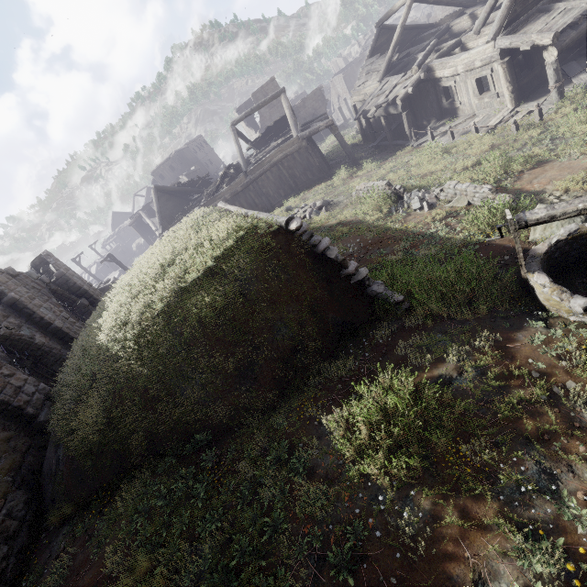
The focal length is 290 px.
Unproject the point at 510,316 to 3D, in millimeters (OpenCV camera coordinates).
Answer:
(3920, 423, 5305)

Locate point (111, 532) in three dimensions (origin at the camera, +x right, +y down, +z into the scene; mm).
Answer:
(-2925, 3838, 4715)

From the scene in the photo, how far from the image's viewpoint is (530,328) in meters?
4.95

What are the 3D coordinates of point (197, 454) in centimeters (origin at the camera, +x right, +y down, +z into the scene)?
(-180, 302, 551)

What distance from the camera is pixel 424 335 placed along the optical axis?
18.7 feet

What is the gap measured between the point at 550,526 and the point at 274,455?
3499mm

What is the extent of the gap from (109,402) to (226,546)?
352cm

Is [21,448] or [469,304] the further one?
[21,448]

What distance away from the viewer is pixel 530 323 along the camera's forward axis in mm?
4996

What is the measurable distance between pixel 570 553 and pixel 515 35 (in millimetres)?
18195

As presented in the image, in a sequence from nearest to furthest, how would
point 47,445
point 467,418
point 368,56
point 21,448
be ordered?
point 467,418
point 21,448
point 47,445
point 368,56

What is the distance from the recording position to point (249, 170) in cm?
2156

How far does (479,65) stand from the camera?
14.5 metres

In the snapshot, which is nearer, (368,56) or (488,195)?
(488,195)

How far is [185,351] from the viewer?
5836 mm

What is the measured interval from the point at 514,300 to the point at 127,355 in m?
7.62

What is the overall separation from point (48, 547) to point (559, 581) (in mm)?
7777

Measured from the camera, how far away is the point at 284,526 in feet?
12.9

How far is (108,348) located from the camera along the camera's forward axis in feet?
21.3

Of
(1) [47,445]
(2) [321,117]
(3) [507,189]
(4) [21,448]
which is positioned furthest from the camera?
(2) [321,117]

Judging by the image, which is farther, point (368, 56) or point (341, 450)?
point (368, 56)

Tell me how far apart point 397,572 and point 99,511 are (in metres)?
5.15

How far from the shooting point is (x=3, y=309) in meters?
10.1
